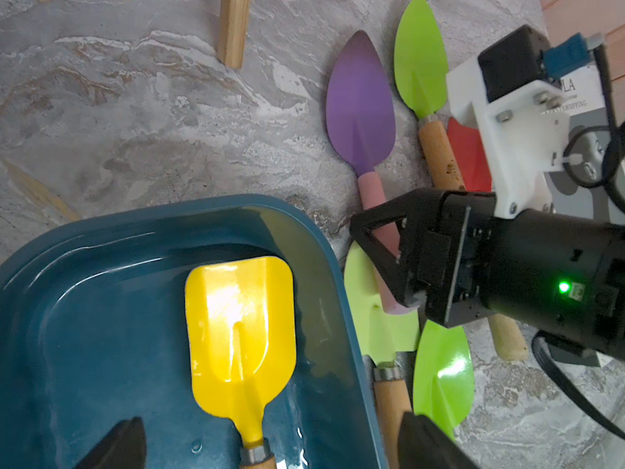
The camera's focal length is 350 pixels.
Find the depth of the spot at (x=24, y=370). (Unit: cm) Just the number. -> 15.6
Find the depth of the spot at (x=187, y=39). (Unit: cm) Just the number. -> 23.1
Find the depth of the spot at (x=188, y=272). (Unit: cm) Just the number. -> 20.9
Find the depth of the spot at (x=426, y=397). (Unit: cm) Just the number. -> 30.1
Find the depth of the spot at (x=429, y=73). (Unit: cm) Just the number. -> 35.0
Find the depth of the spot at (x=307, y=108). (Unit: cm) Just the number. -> 27.9
